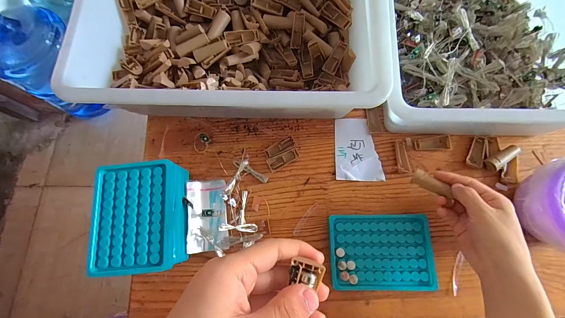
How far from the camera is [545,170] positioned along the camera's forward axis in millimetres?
320

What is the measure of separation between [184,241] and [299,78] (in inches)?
11.37

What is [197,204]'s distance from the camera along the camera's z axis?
38.5cm

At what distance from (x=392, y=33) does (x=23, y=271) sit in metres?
1.264

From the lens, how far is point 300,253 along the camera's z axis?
17.4 centimetres

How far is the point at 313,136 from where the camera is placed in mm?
419

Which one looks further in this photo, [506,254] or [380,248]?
[380,248]

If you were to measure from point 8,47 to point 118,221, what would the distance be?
807 millimetres

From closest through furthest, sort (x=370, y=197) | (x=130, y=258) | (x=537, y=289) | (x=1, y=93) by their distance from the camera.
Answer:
1. (x=537, y=289)
2. (x=130, y=258)
3. (x=370, y=197)
4. (x=1, y=93)

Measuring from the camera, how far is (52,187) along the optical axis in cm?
94.3

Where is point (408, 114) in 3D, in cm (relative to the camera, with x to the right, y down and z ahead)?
(14.8, -5.3, 31.1)

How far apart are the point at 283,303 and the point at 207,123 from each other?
340mm

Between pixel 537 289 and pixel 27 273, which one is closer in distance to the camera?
pixel 537 289

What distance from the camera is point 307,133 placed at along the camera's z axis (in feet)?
1.380

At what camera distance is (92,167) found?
0.964 metres

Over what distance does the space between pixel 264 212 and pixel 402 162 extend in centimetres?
21.7

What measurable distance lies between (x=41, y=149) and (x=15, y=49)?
0.372 metres

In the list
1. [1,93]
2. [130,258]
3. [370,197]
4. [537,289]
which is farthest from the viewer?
[1,93]

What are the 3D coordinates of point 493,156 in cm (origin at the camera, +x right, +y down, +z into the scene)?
(30.4, -0.3, 38.1)

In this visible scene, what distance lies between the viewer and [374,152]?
403 millimetres

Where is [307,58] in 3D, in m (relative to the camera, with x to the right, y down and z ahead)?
(0.039, -0.155, 0.408)

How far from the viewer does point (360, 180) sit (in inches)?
15.55

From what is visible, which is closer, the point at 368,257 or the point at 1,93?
the point at 368,257
